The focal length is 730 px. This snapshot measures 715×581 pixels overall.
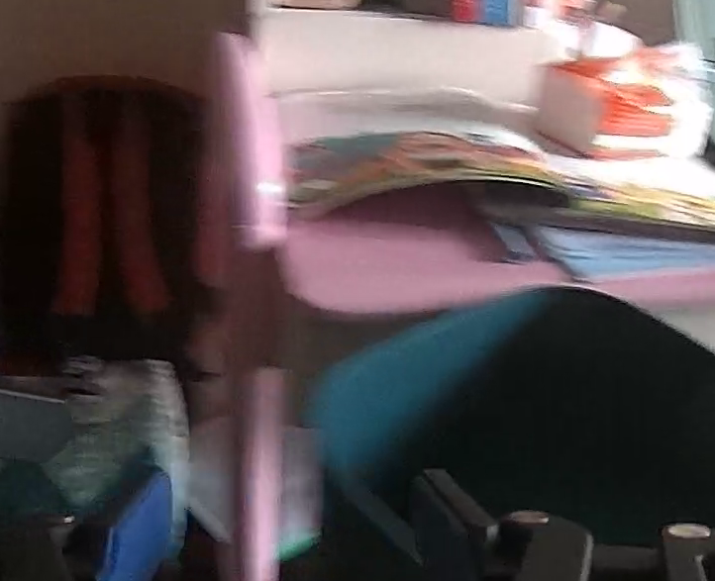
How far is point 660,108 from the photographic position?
0.568m

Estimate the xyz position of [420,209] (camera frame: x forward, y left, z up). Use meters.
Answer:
(0.485, -0.042, 0.054)

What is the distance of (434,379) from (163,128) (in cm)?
57.7

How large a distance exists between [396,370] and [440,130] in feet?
0.864

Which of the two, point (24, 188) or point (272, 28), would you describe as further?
point (24, 188)

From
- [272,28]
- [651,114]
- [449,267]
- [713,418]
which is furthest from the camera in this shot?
[272,28]

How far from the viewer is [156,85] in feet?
2.712

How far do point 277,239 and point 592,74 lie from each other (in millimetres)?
305

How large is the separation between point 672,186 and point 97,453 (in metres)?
0.643

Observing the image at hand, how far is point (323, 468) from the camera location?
11.10 inches

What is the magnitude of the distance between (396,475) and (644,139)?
0.363m

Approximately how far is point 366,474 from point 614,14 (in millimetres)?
737

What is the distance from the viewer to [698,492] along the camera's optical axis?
0.378 m

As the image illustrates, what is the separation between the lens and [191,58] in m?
0.860

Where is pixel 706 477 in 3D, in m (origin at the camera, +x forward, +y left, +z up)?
(0.375, -0.199, -0.103)

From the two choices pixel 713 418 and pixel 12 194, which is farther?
pixel 12 194

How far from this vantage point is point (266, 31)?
0.671 m

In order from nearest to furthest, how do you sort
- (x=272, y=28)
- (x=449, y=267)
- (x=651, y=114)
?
(x=449, y=267), (x=651, y=114), (x=272, y=28)

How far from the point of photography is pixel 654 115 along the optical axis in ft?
1.862

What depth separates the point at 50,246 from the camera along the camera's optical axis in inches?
32.93

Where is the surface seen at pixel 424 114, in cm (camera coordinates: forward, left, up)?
(60.1, -5.7, 14.6)

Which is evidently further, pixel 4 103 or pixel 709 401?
pixel 4 103

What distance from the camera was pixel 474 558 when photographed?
98mm
